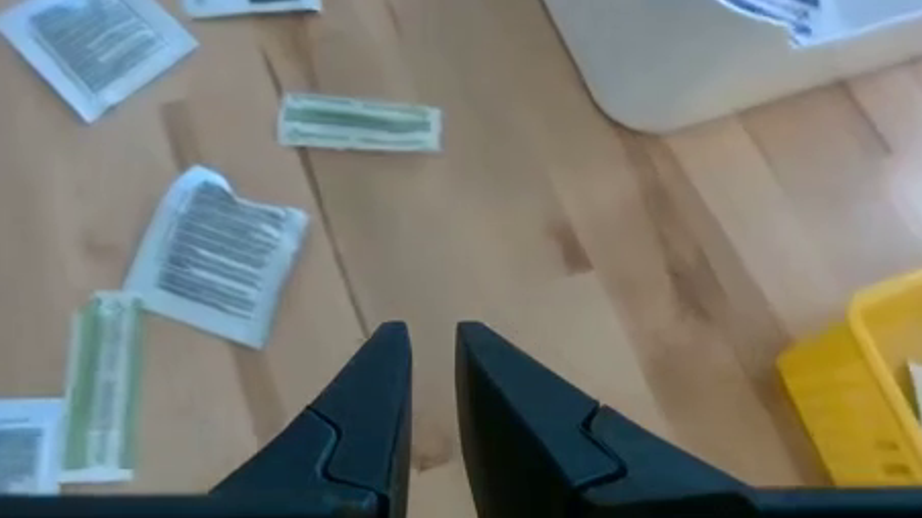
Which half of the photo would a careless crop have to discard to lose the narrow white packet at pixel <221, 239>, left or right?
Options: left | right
left
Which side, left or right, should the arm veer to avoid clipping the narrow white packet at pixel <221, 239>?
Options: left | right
right
